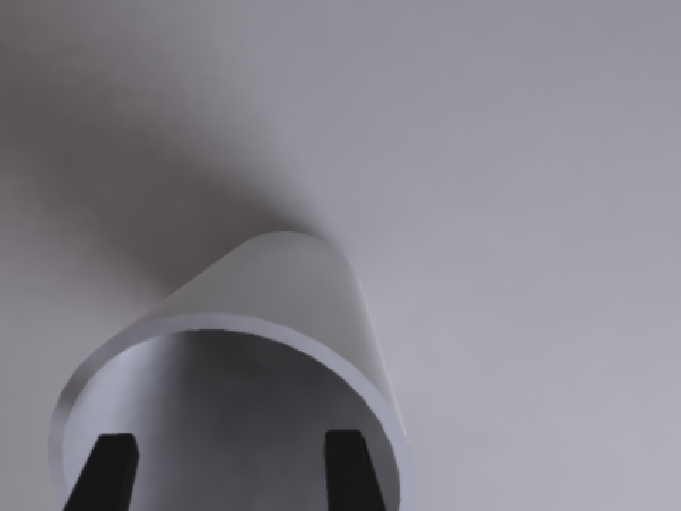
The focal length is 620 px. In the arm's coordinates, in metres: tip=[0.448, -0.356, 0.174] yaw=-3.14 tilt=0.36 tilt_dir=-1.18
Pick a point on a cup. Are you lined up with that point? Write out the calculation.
Cup: at (241, 388)
Spot straight below the gripper: (290, 279)
Offset right in the picture ≈ -0.013 m
Offset up in the picture ≈ -0.031 m
Picture right, in the arm's axes = (cos(yaw), sin(yaw)) = (cos(-3.14), sin(-3.14)) = (-1.000, -0.002)
Picture up, in the arm's axes = (-sin(yaw), cos(yaw)) = (0.002, -1.000)
Move = offset right × picture right + offset up × picture up = -0.013 × (-1.000, -0.002) + (-0.031) × (0.002, -1.000) = (0.013, 0.031) m
Target = tip + move = (0.448, -0.356) + (0.013, 0.031) = (0.461, -0.325) m
Distance to move = √(0.013² + 0.031²) = 0.034 m
Lined up (within 0.02 m)? 0.034 ≥ 0.02, so no
